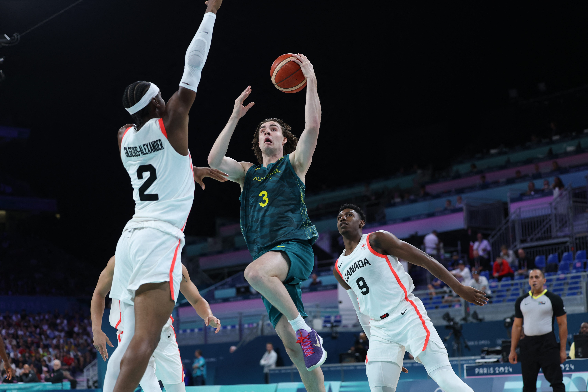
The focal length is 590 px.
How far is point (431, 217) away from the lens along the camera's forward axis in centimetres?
2280

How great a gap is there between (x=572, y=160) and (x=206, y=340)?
15.0 meters

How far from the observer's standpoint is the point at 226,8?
17.9 meters

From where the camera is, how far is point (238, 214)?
30062mm

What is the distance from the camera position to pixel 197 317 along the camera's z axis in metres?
22.2

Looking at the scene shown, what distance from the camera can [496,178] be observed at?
24.7 meters

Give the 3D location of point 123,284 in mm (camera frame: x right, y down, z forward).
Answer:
(-1092, 568, 3783)

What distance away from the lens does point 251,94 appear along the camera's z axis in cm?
2052

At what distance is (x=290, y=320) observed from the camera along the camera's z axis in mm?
4742

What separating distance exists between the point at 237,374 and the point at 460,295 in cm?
1443

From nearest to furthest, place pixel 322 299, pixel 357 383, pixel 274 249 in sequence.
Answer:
pixel 274 249
pixel 357 383
pixel 322 299

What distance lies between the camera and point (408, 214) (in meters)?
24.8

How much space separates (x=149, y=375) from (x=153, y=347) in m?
2.01

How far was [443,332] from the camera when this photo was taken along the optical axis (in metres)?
15.4

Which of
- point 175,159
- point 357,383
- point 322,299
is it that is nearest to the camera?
point 175,159

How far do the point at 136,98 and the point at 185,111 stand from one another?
35 centimetres

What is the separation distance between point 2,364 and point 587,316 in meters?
17.6

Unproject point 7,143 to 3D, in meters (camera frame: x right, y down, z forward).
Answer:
(-14.54, -2.65, 30.05)

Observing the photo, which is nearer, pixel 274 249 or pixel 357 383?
pixel 274 249

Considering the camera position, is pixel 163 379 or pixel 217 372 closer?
pixel 163 379

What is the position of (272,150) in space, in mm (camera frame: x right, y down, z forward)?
(-204, -430, 5547)

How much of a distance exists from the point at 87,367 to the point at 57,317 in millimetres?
7942

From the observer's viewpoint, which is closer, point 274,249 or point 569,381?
point 274,249
